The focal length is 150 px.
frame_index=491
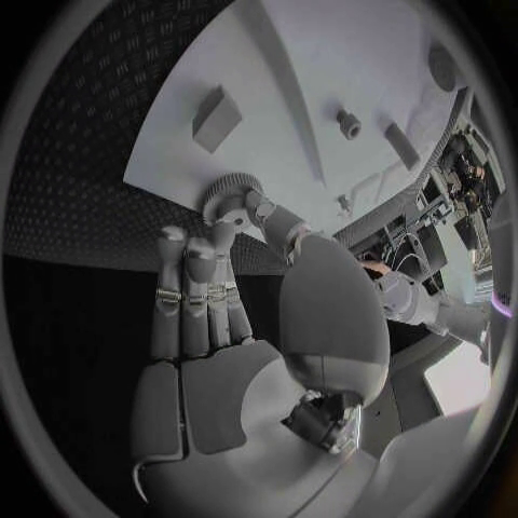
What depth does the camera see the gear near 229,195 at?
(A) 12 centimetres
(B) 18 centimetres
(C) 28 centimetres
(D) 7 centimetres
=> A
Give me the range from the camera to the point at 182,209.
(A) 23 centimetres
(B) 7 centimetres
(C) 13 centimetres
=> C
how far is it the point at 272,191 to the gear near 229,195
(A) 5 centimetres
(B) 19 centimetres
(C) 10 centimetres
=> A
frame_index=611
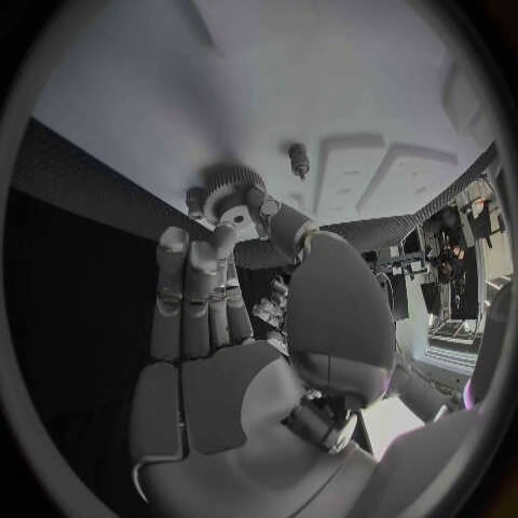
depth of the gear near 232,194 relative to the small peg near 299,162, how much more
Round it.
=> 3 centimetres
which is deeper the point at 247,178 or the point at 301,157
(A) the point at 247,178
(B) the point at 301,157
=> A
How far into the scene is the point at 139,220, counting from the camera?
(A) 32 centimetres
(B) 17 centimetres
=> B
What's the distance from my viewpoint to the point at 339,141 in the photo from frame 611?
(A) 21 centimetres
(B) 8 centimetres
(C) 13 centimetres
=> B
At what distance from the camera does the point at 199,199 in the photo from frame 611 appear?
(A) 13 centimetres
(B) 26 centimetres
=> A
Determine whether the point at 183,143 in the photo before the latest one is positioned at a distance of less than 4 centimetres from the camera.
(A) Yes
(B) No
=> B
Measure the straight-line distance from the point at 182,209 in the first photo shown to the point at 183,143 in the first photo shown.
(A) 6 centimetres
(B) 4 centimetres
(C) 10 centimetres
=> A
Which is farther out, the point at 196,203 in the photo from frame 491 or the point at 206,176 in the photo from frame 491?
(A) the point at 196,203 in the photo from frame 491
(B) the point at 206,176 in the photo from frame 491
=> A
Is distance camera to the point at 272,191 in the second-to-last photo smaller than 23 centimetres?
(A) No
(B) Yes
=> B
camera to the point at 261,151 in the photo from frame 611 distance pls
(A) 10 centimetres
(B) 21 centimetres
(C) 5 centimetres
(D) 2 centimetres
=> A
